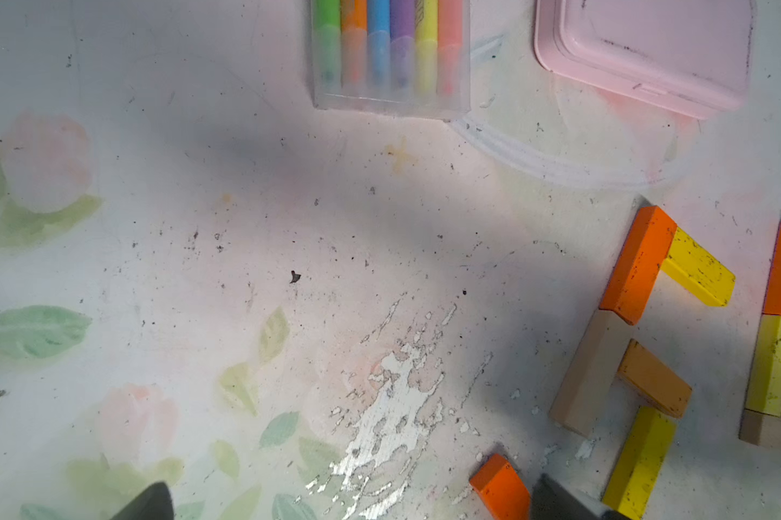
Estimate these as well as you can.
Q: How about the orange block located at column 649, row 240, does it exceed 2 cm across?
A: Yes.
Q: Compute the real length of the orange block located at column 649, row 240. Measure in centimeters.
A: 8.9 cm.
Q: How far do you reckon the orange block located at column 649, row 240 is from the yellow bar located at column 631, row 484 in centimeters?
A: 18.3 cm.
